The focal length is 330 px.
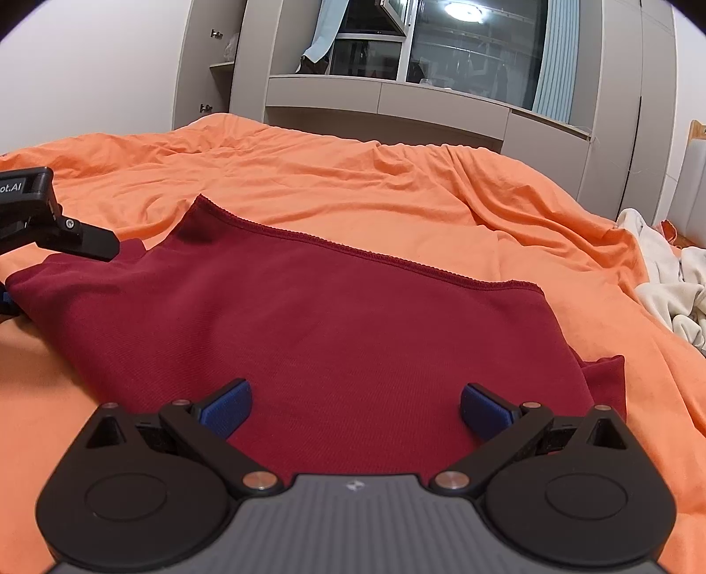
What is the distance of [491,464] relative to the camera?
0.196 feet

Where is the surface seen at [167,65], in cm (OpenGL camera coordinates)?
(-113.2, 143.9, -128.8)

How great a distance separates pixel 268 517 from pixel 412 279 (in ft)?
0.842

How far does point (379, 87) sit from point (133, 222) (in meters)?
1.498

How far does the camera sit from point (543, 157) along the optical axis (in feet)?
4.321

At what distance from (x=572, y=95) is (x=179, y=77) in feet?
7.995

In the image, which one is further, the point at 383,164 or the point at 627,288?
the point at 383,164

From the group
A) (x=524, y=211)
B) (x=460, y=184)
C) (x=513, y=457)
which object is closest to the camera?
(x=513, y=457)

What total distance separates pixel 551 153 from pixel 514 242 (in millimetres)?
1225

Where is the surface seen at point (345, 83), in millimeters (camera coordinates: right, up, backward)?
(-67, 1188, -1438)

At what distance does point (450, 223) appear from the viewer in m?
0.619

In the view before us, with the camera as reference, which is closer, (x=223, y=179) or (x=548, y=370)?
(x=548, y=370)

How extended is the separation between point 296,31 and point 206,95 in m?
0.733

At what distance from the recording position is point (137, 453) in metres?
0.055

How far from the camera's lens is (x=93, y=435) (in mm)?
59

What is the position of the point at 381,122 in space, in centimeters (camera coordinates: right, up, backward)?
(12.7, 101.6, -159.4)

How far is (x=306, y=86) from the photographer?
1.496 meters

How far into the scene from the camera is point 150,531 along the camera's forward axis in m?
0.036

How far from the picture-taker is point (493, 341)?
224mm

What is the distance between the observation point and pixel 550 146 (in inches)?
50.31

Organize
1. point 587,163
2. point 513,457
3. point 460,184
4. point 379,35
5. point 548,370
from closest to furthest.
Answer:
point 513,457, point 548,370, point 460,184, point 587,163, point 379,35

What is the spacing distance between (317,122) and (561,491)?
2.032 m
